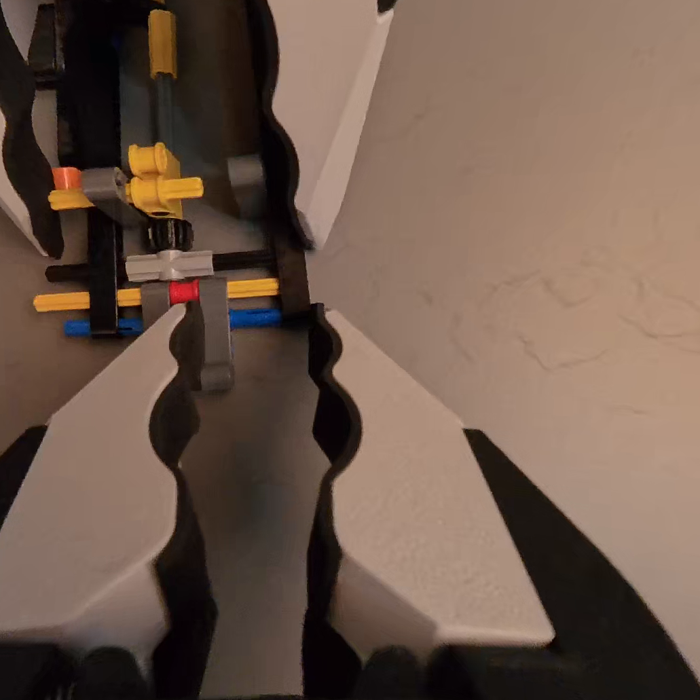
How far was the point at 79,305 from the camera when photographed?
0.15m

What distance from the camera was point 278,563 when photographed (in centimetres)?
15.2

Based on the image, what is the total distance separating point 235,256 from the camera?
0.497ft

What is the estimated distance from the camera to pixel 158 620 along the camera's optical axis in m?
0.07

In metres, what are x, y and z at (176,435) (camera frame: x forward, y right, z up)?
(0.098, -0.034, -0.016)

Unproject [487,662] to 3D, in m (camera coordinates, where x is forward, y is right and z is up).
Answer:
(0.062, 0.014, -0.034)

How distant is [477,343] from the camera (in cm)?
16.0

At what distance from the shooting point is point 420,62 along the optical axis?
16.3 centimetres

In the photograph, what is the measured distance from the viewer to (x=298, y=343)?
15.6 centimetres

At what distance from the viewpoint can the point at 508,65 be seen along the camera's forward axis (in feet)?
0.54

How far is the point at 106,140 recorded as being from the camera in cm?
14.8

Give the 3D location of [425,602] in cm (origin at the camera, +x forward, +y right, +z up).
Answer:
(6.8, 0.8, -3.1)
